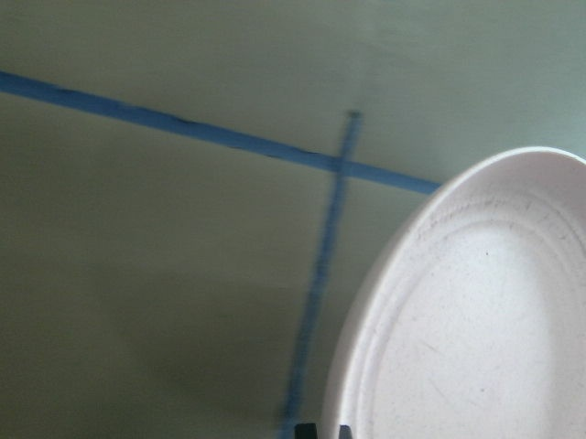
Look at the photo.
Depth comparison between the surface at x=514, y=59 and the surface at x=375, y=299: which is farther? the surface at x=514, y=59
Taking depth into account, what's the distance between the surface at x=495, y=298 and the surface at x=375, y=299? about 0.095 m
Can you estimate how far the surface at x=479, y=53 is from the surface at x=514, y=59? about 0.033 m
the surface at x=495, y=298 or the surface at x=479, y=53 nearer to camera the surface at x=495, y=298
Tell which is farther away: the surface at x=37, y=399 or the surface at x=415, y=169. the surface at x=415, y=169
